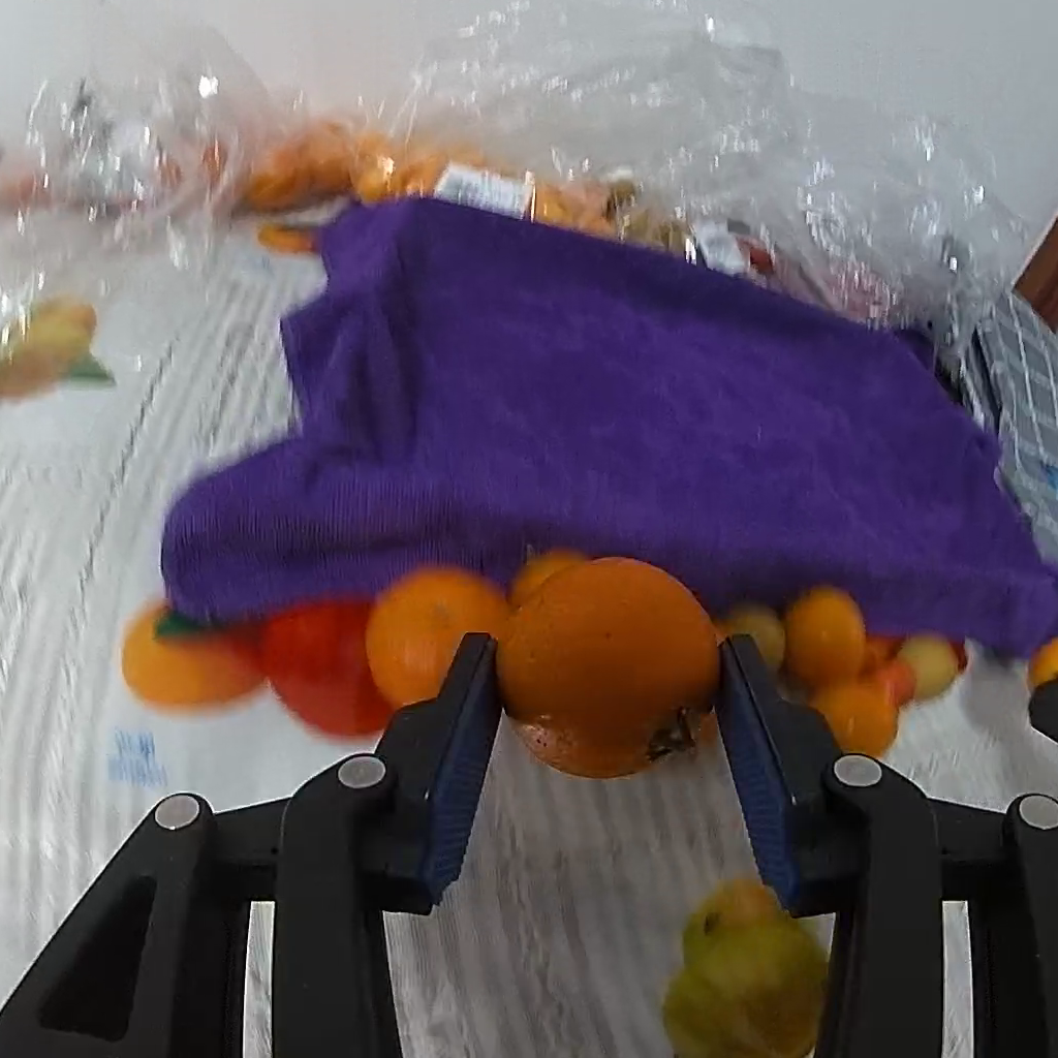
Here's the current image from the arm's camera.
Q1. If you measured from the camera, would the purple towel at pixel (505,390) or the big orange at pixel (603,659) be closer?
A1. big orange

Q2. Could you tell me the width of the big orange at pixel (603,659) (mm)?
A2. 41

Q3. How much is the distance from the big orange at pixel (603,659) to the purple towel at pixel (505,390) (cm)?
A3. 17.9

